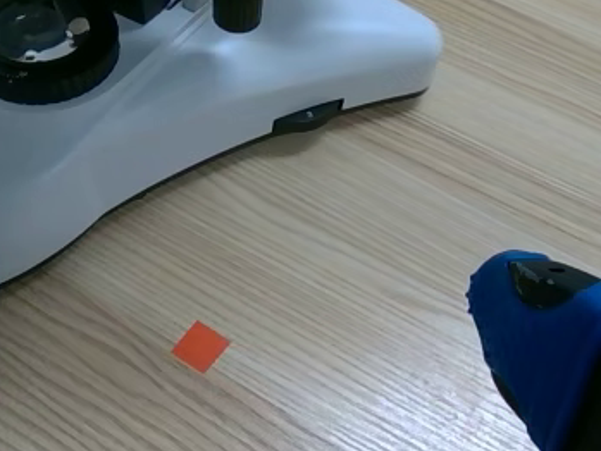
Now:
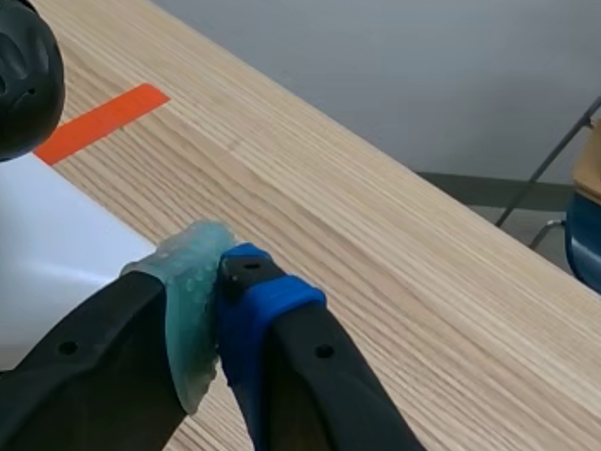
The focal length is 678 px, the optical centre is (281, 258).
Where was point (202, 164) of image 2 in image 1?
out of view
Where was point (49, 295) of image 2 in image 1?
[362, 41]
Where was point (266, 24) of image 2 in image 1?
out of view
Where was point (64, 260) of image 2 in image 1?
[364, 19]
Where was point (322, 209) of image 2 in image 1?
out of view
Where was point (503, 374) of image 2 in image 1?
out of view
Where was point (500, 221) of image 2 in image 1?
hidden
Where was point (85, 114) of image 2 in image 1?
out of view
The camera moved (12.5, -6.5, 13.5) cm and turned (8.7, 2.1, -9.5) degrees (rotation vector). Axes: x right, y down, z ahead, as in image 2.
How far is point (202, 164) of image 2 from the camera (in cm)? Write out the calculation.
In image 1: out of view, so can't triangulate
Depth by eye ~ 36.6 cm
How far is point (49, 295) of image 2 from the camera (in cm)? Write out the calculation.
In image 1: (362, 41)
Lens distortion: small
Corrected for the turn = (362, 41) rotated by (-8.7, -2.1, 9.5) degrees = (360, 164)
Parallax in x = 360 - 49 = 311 px
Pixels from centre = 360 - 281 = 79 px
Depth = (focal length * move right - pixels from centre * move ahead) / parallax = (678 * 12.5 - 79 * 13.5) / 311 = (8475 - 1066.5) / 311 = 7408.5 / 311 = 23.8 cm
